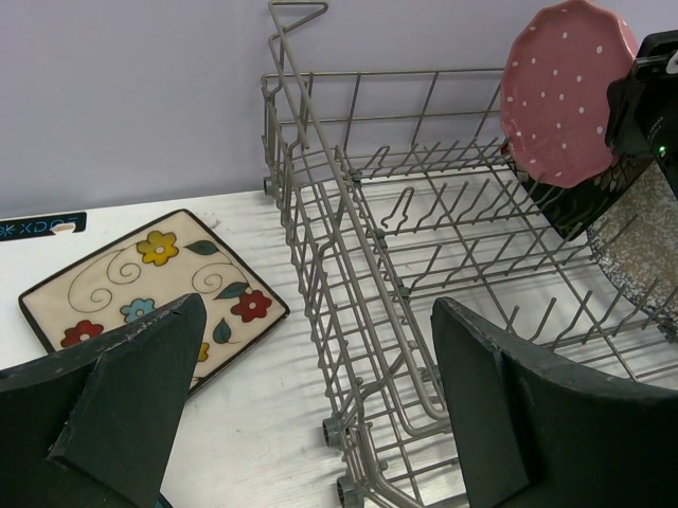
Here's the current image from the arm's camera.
In the image, the sideways direction away from the cream floral square plate near x=173, y=258 for the gripper is right.
In the image, the sideways direction toward the rack near x=410, y=219 for the gripper is right.
